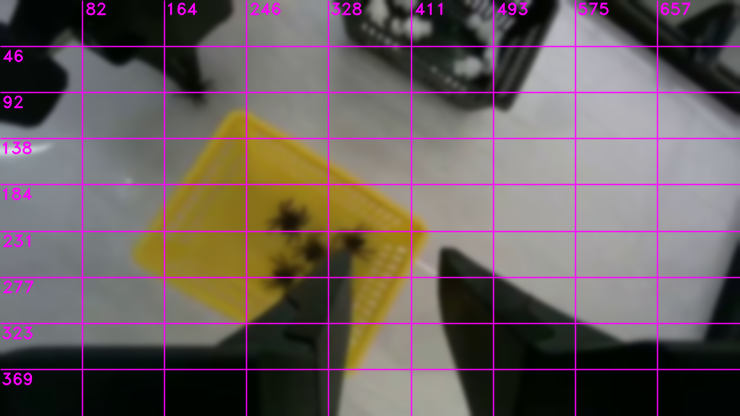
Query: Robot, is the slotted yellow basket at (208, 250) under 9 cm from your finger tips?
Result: No
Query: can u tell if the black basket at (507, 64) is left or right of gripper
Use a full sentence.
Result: To reach the black basket at (507, 64), the hand has to go right.
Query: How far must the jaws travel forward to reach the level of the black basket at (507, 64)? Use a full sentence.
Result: The fingertips would draw even with the black basket at (507, 64) after a forward move of 24.8 cm.
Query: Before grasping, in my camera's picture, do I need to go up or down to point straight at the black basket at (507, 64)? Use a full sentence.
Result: To point right at the black basket at (507, 64), the image-frame shift for the gripper is up.
